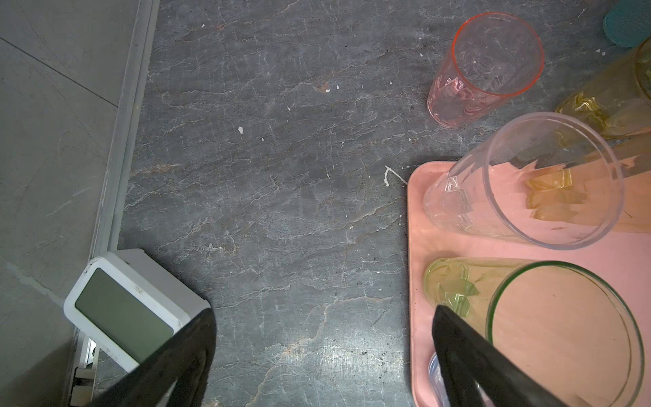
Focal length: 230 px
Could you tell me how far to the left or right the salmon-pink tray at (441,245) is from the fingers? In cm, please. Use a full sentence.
Seen from the wrist camera, the salmon-pink tray at (441,245) is offset from the fingertips by 14.3 cm right.
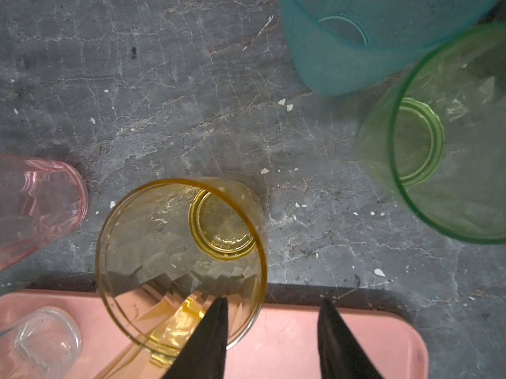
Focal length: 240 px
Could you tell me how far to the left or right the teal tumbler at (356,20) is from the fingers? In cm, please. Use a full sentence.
Seen from the wrist camera, the teal tumbler at (356,20) is offset from the fingertips by 6.6 cm right.
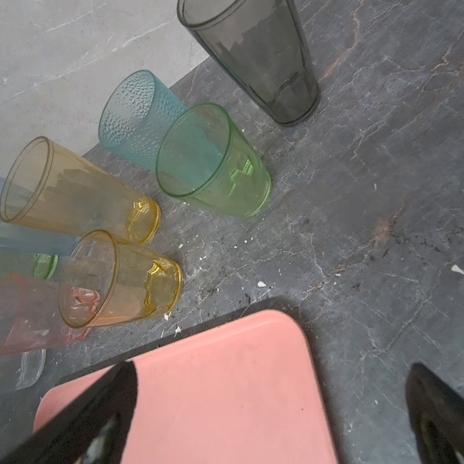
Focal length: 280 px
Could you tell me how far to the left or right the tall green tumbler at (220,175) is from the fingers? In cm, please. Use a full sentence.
Seen from the wrist camera, the tall green tumbler at (220,175) is offset from the fingertips by 3.6 cm left.
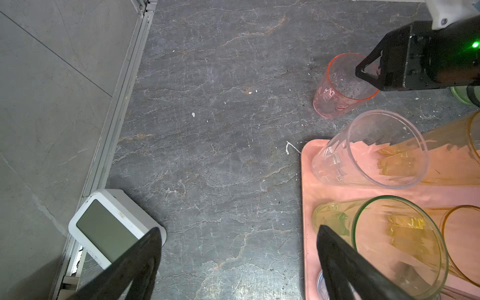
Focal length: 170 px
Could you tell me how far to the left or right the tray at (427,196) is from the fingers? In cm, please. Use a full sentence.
Seen from the wrist camera, the tray at (427,196) is offset from the fingertips by 33.4 cm right.
